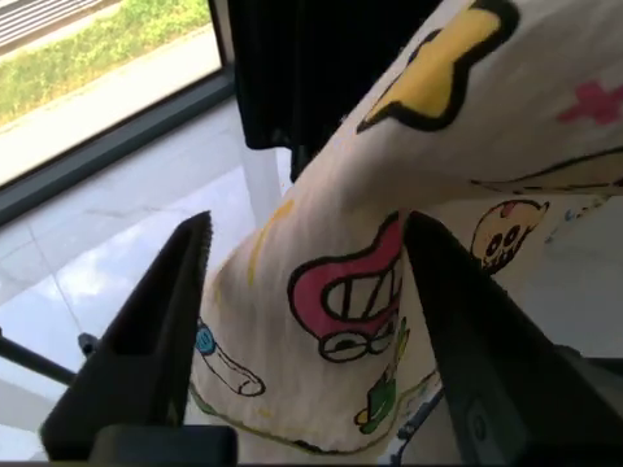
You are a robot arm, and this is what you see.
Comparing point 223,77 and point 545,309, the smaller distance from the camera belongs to point 545,309.
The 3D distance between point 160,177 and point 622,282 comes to 1.094 m.
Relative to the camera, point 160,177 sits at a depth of 1.032 m.
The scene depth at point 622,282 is 1.012 m.
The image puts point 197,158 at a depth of 1.067 m.
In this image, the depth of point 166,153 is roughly 1.068 m.
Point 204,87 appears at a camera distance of 1.151 m.
